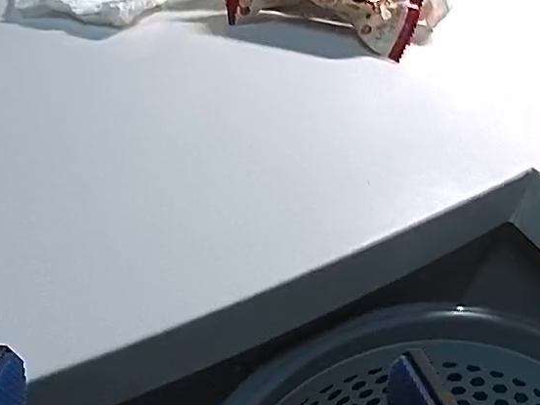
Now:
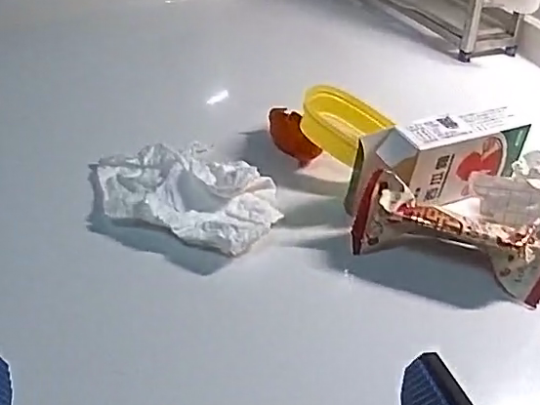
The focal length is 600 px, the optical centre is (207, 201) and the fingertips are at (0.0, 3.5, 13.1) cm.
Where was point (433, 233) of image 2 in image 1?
[300, 8]
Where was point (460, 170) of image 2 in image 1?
out of view
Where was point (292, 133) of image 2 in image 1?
out of view
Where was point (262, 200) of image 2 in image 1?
out of view
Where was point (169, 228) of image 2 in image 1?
[69, 11]
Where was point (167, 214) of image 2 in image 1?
out of view
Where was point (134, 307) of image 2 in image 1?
[37, 69]
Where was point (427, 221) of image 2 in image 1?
out of view
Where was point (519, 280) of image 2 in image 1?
[380, 38]
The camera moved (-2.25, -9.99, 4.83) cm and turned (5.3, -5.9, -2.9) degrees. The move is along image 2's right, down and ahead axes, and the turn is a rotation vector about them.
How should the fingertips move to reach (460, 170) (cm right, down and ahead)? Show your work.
Same point in image 1: out of view, so can't triangulate
Depth ≈ 32.6 cm
Right of the camera ≈ 14.7 cm
Down from the camera ≈ -1.8 cm
From the fingertips = (right, down, depth) − fingertips = (14.7, -1.8, 32.6) − (0.0, 3.5, 13.1) = (14.7, -5.3, 19.5) cm
Between the fingers? no
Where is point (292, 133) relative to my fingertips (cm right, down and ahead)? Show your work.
Same point in image 1: out of view, so can't triangulate
Depth ≈ 37.0 cm
Right of the camera = (x − centre x) × depth ÷ focal length = (292 − 207) × 37.0 ÷ 600 = 5.2 cm
Down from the camera = (y − centre y) × depth ÷ focal length = (133 − 201) × 37.0 ÷ 600 = -4.2 cm
From the fingertips = (right, down, depth) − fingertips = (5.2, -4.2, 37.0) − (0.0, 3.5, 13.1) = (5.2, -7.7, 23.9) cm
Between the fingers? no
